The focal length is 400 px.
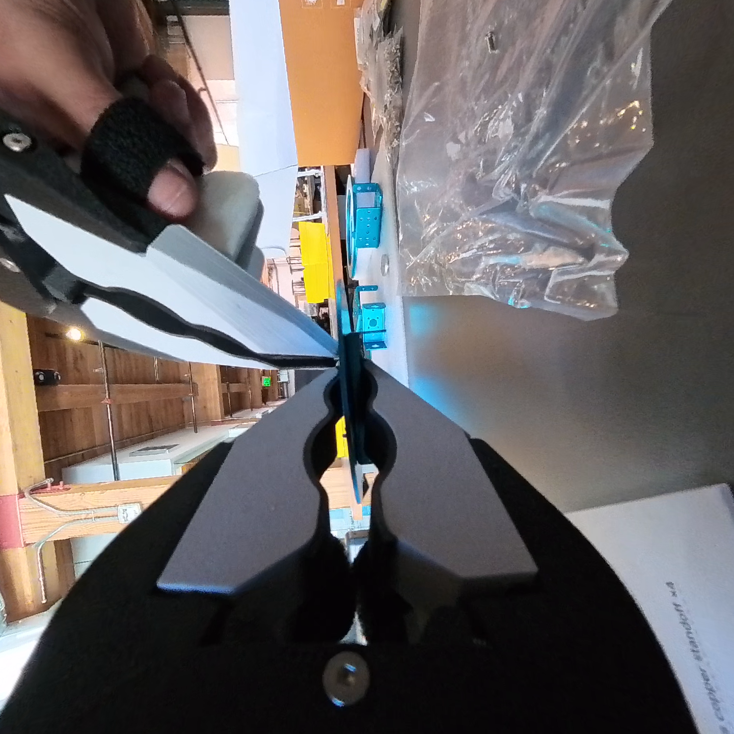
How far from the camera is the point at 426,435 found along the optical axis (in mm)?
96

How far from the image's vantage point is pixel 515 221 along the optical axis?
155 mm

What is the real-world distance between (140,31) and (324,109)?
378 millimetres

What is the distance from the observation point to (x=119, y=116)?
12.2cm

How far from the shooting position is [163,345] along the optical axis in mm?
156

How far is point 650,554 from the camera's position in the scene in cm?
9.5

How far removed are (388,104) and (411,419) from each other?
31.9 centimetres

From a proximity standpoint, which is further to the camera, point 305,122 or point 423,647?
point 305,122

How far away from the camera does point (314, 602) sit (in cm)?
8.2

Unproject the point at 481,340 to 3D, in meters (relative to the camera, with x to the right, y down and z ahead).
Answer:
(0.054, -0.011, 0.192)

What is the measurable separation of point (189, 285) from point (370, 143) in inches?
16.46

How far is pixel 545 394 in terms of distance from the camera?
140mm

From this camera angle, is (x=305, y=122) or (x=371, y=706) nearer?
(x=371, y=706)

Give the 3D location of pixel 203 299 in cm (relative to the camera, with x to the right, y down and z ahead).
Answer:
(-5.1, -2.0, 12.4)

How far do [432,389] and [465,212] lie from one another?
0.388 feet

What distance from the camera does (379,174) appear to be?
40.8 centimetres

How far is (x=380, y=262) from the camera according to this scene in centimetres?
40.2

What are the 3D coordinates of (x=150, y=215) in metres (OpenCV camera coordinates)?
(-0.064, -0.043, 0.119)

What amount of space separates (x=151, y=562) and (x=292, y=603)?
1.00 inches

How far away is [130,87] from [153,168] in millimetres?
64
